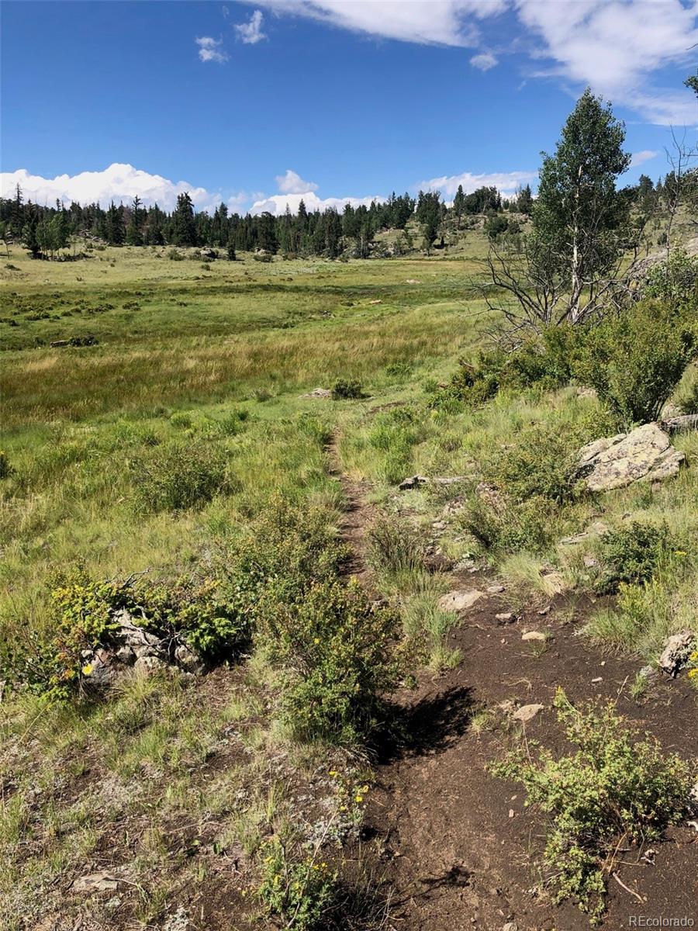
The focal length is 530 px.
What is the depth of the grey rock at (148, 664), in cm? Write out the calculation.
Endpoints: (134, 667), (166, 664)
Actual size: about 29.2 cm
Apparent size = sqrt((166 - 134)^2 + (667 - 664)^2) = 32 px
Depth = focal length * actual size / apparent size = 530 * 29.2 / 32 = 483.6 cm
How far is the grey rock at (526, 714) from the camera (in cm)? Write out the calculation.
Endpoints: (521, 723), (540, 703)
Actual size: about 19.5 cm
Apparent size = sqrt((540 - 521)^2 + (723 - 703)^2) = 28 px
Depth = focal length * actual size / apparent size = 530 * 19.5 / 28 = 369.1 cm
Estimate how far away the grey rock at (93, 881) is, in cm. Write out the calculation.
Endpoints: (72, 885), (119, 880)
Actual size: about 25.8 cm
Apparent size = sqrt((119 - 72)^2 + (885 - 880)^2) = 47 px
Depth = focal length * actual size / apparent size = 530 * 25.8 / 47 = 290.9 cm
